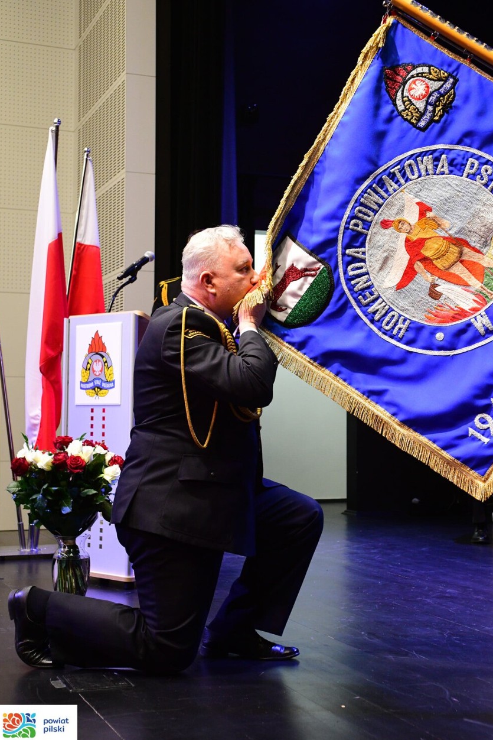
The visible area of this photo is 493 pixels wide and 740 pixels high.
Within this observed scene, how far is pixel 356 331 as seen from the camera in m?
2.12

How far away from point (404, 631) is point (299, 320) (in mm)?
1304

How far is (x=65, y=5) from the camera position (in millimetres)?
6521

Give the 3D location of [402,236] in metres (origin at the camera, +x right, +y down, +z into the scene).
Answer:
(0.37, -0.32, 2.04)

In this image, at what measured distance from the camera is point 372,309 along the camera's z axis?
2096 mm

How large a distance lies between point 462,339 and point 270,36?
519cm

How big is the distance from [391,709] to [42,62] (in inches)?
225

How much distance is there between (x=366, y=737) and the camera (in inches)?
70.7

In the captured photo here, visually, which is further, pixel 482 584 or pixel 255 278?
pixel 482 584

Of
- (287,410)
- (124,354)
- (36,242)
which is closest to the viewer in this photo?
(124,354)

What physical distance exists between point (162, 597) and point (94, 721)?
0.35 metres

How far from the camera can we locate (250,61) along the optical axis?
6776mm

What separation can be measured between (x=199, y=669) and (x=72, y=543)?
78 cm

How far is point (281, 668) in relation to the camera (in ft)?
7.73

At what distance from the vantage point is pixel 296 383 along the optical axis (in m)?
8.09

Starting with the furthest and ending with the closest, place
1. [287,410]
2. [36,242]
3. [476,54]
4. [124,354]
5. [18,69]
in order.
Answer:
1. [287,410]
2. [18,69]
3. [36,242]
4. [124,354]
5. [476,54]

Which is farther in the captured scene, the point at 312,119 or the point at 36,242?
the point at 312,119

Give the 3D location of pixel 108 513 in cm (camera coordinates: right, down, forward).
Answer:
(-47, 49, 293)

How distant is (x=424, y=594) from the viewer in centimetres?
364

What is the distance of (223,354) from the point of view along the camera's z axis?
2.11m

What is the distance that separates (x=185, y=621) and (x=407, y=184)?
3.90 ft

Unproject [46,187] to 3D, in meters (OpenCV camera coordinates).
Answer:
(-1.07, -0.98, 4.60)

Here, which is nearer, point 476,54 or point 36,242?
point 476,54
